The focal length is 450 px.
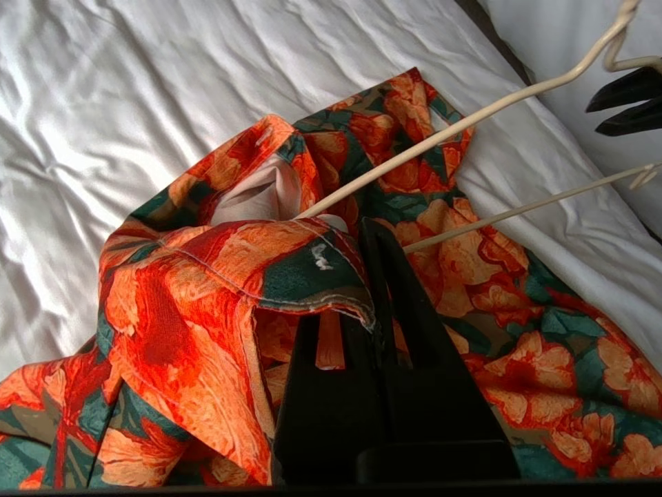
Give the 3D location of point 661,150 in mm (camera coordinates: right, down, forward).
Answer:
(657, -194, 917)

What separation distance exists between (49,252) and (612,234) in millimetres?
563

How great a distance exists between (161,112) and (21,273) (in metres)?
0.192

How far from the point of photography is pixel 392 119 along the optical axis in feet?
1.514

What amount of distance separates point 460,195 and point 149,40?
0.361m

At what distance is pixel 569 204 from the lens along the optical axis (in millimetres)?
518

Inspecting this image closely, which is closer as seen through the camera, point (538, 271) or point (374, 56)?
point (538, 271)

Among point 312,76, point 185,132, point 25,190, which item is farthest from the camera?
point 312,76

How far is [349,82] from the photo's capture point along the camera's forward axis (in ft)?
1.678

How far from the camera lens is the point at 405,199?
17.10 inches

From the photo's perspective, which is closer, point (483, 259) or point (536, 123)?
point (483, 259)

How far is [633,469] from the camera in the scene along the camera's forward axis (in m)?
0.385

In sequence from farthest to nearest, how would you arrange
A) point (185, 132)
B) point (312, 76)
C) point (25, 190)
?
1. point (312, 76)
2. point (185, 132)
3. point (25, 190)

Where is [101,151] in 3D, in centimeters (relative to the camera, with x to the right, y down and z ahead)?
(-20.7, -8.7, 39.7)

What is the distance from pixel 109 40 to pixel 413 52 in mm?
345

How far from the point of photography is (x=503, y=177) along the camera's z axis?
505 millimetres

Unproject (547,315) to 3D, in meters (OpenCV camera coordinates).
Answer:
(0.198, 0.062, 0.417)

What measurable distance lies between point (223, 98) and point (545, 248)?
1.196ft

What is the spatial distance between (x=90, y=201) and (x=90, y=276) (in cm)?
7.0

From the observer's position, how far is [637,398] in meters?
0.409

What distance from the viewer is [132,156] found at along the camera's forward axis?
1.319 feet

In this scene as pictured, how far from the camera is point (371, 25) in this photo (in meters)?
0.564

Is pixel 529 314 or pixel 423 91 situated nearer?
pixel 529 314
